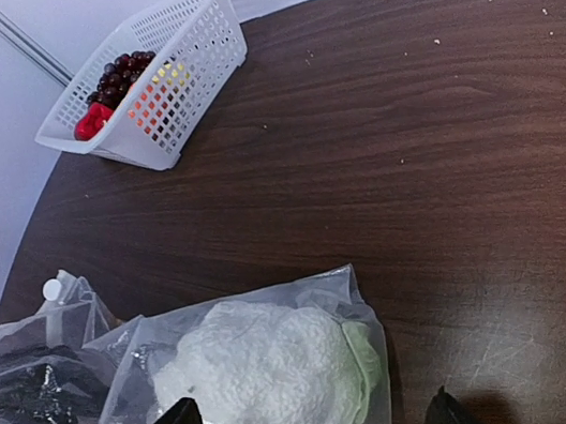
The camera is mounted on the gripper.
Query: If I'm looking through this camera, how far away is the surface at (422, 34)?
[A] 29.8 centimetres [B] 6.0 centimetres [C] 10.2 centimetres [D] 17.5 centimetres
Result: [A] 29.8 centimetres
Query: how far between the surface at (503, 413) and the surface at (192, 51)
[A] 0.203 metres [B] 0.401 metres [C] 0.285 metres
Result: [B] 0.401 metres
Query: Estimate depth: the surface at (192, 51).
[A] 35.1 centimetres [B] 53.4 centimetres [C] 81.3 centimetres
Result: [A] 35.1 centimetres
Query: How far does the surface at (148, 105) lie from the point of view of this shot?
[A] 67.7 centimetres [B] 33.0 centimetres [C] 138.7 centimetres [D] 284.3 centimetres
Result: [B] 33.0 centimetres
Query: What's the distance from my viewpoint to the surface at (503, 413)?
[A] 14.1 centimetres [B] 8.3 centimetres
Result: [A] 14.1 centimetres
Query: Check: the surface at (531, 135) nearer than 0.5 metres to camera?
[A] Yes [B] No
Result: [A] Yes
